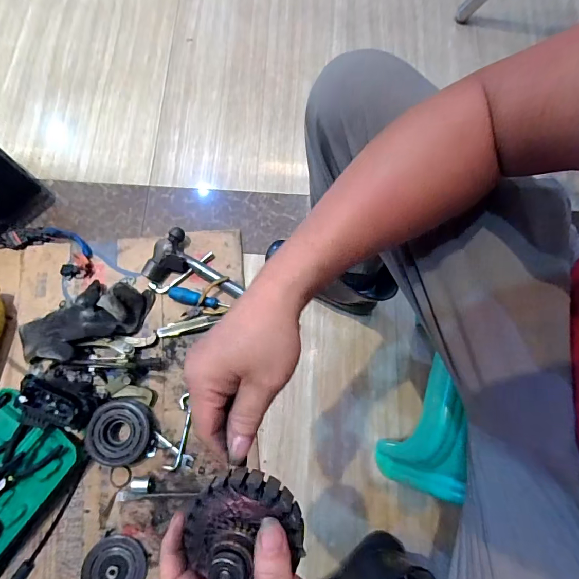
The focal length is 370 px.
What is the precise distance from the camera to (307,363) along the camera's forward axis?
0.762 m

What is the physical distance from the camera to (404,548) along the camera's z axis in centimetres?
66.7

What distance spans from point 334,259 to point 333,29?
1.034 meters

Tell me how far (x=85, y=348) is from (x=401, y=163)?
69.3cm

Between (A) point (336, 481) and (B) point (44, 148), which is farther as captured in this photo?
(B) point (44, 148)

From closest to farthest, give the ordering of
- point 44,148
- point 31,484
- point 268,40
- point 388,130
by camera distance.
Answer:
point 388,130, point 31,484, point 44,148, point 268,40

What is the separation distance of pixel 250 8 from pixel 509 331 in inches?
42.69

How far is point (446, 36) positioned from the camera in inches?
41.19

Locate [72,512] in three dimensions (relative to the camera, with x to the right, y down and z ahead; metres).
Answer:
(-0.389, 0.401, 0.665)

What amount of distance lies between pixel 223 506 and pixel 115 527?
57.5cm

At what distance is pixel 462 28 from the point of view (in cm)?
106.4

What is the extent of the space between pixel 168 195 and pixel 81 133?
26.1 centimetres

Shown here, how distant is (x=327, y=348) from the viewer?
0.774 m

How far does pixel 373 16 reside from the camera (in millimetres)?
1015

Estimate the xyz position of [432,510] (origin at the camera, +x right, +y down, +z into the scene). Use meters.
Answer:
(0.265, 0.412, 0.688)

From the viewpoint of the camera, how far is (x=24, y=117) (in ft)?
2.826

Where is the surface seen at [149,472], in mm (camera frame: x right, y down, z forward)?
(-259, 339, 683)

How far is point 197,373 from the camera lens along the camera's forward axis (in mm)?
243

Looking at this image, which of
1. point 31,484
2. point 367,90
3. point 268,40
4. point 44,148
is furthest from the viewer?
point 268,40

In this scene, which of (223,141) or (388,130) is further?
(223,141)

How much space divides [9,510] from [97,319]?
354 millimetres

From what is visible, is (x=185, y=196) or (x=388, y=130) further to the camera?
(x=185, y=196)

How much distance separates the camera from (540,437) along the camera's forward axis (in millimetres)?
337
